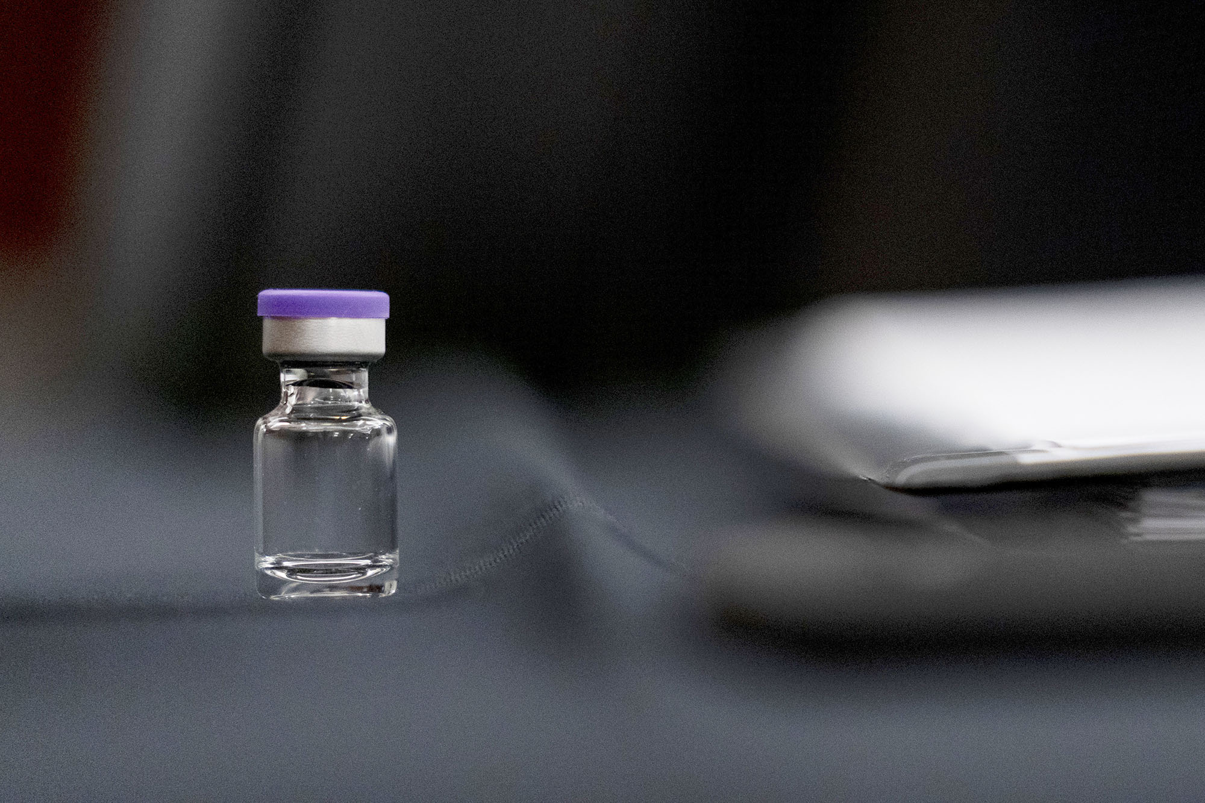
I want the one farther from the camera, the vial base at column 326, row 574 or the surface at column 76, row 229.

the surface at column 76, row 229

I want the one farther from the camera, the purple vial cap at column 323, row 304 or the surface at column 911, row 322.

the surface at column 911, row 322

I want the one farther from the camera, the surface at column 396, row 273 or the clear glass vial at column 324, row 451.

the surface at column 396, row 273

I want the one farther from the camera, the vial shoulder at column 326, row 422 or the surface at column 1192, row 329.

the surface at column 1192, row 329

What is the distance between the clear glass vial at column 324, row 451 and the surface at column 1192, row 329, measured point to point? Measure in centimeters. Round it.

~13 centimeters

